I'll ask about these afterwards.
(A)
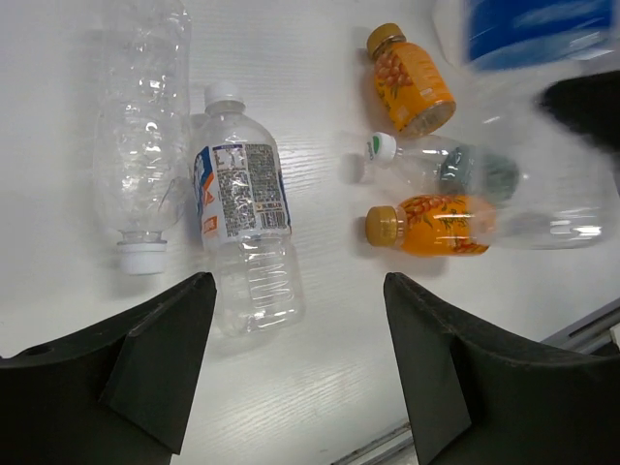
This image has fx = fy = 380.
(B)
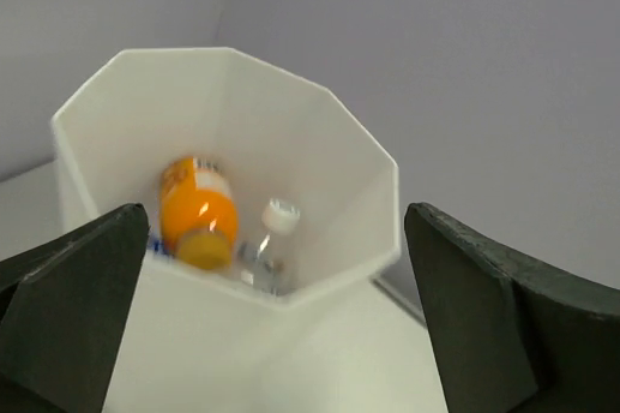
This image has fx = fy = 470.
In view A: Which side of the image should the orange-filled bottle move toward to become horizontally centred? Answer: left
